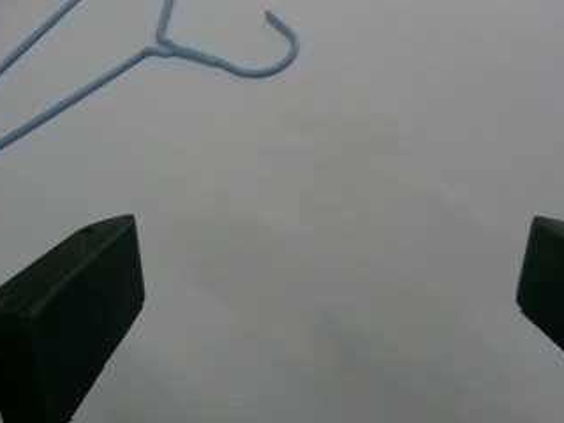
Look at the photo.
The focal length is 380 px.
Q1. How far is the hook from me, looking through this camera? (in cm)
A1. around 24.9 cm

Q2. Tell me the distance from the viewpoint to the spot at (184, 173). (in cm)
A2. around 21.4 cm

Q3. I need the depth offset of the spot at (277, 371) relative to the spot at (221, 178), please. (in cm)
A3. around -4.9 cm

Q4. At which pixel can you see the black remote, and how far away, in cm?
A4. I don't see any black remote in this image.

